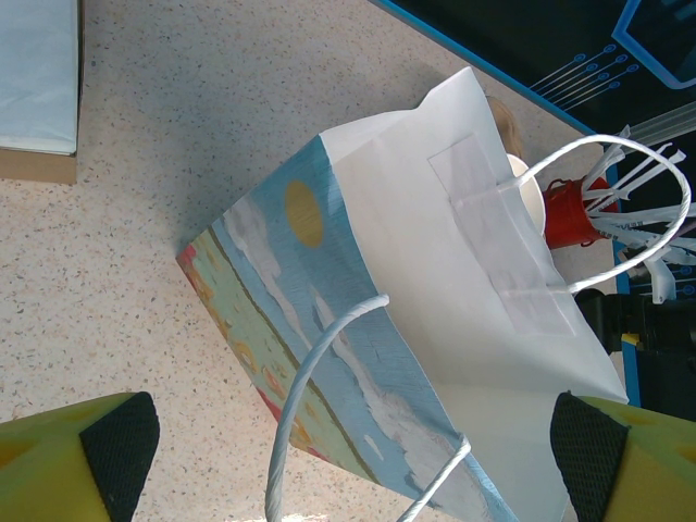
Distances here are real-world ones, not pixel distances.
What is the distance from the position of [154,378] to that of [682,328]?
503 millimetres

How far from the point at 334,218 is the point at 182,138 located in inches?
11.86

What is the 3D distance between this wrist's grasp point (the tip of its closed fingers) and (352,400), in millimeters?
143

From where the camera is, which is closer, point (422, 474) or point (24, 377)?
point (422, 474)

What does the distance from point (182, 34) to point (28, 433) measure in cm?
45.1

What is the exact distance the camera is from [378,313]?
16.3 centimetres

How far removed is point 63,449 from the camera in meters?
0.065

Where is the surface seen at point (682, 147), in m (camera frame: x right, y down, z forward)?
(0.647, -0.219, 0.810)

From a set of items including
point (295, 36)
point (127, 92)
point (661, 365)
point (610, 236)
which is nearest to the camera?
point (127, 92)

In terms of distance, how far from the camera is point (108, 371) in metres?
0.337

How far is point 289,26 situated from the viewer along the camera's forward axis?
1.633ft

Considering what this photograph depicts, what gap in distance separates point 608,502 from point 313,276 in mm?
143

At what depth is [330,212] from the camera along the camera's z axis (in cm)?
16.6

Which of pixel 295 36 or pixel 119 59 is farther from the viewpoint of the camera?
pixel 295 36

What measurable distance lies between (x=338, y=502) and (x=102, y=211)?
35.2 cm

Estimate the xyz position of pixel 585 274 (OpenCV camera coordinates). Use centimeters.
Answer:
(42.2, 2.5, 74.7)

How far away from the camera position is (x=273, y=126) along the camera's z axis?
18.12 inches

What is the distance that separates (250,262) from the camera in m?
0.254

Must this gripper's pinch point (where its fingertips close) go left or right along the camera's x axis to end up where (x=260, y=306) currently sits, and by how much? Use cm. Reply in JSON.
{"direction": "left", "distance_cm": 5.8}

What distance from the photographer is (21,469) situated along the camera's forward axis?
61 mm

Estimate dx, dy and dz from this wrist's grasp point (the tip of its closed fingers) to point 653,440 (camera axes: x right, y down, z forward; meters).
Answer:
(0.048, -0.005, -0.025)

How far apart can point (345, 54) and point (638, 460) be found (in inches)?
21.88

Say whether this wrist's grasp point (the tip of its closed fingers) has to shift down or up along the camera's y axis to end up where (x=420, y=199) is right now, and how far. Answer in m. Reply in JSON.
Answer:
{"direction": "up", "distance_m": 0.071}

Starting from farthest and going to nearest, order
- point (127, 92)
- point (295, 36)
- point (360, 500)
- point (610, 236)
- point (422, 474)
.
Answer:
point (610, 236) → point (295, 36) → point (360, 500) → point (127, 92) → point (422, 474)

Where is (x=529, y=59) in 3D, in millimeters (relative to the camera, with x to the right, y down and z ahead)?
(308, -342, 714)

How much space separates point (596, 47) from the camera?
26.74 inches

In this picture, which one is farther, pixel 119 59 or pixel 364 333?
pixel 119 59
